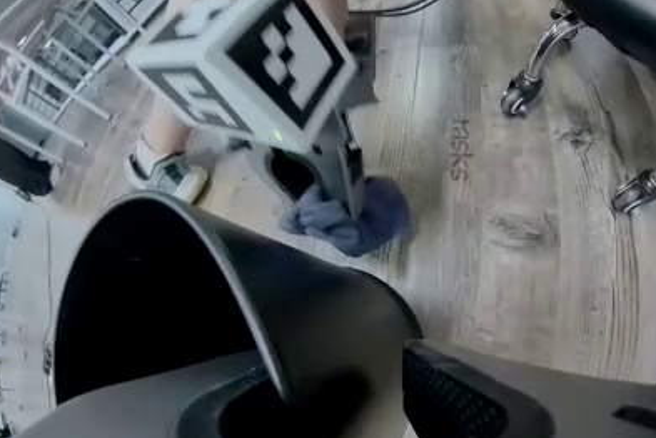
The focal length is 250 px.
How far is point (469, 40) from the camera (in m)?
0.39
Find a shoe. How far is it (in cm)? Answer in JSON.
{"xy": [174, 178], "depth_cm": 40.7}
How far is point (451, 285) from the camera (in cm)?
27.6
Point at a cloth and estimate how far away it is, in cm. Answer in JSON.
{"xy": [316, 216], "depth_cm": 18.9}
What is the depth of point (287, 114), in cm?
10.3
